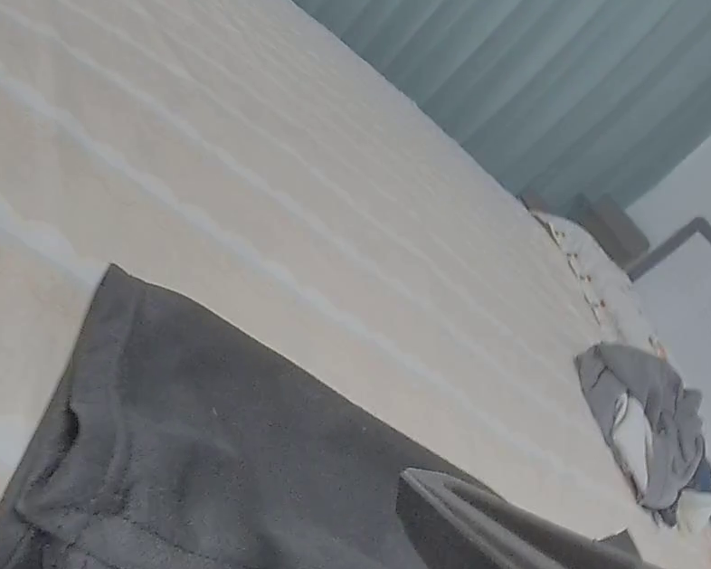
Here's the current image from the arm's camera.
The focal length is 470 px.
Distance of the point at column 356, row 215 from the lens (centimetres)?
40.6

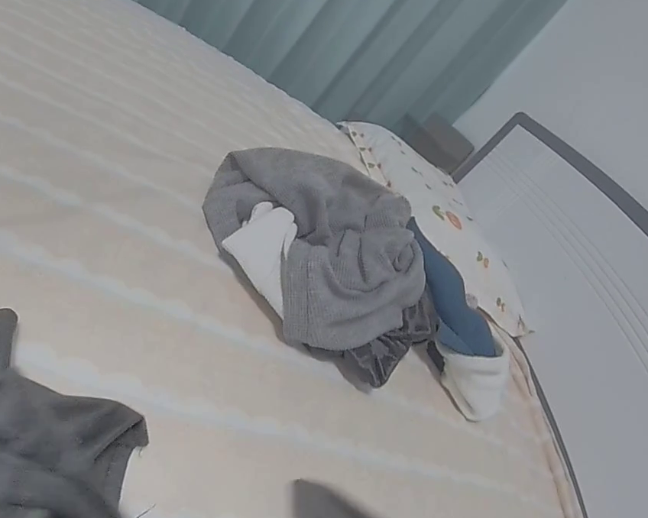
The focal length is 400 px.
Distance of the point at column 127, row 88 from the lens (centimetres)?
49.4

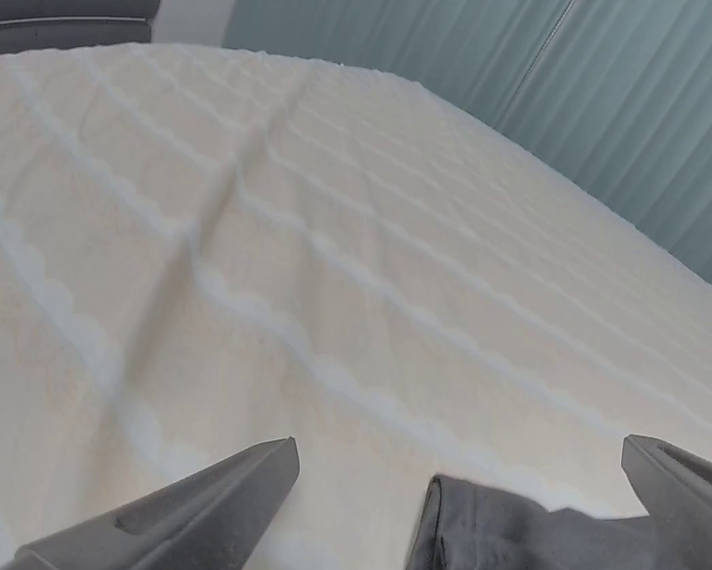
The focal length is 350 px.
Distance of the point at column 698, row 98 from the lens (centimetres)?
87.4

